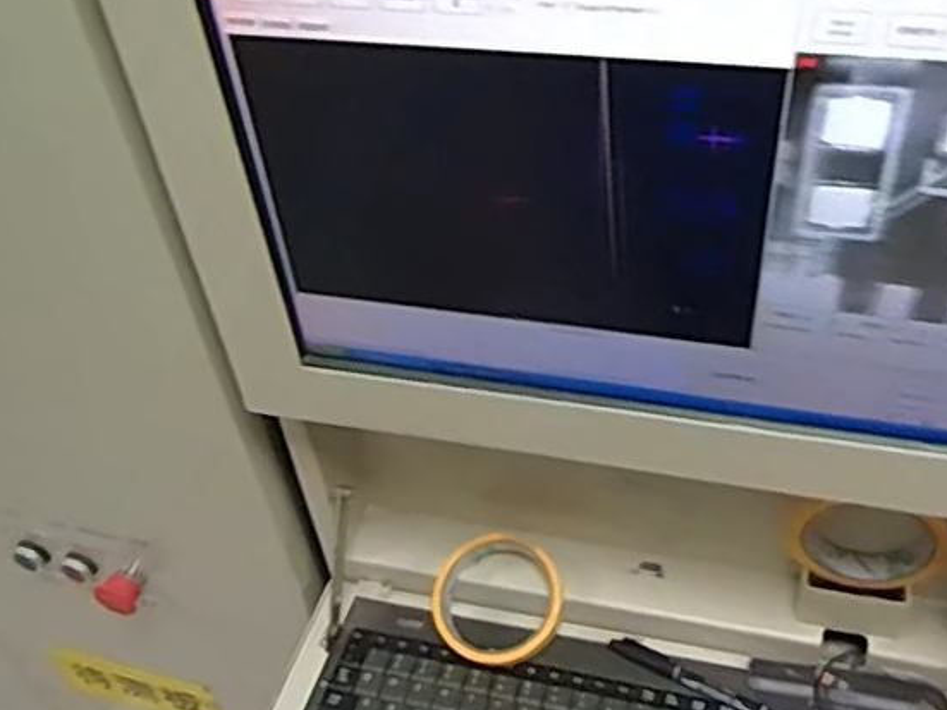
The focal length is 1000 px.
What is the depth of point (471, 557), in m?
0.69
